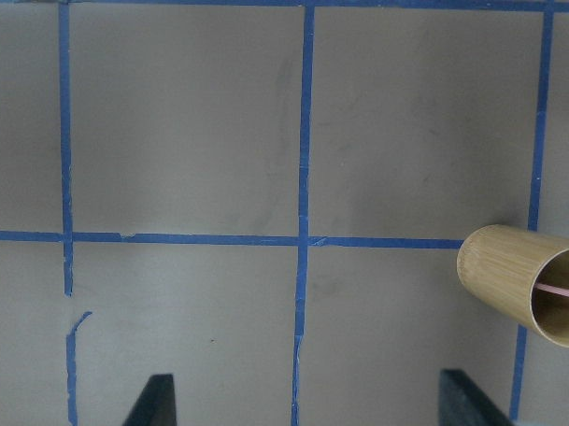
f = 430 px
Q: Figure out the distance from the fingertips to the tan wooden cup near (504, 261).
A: Approximately 0.277 m.
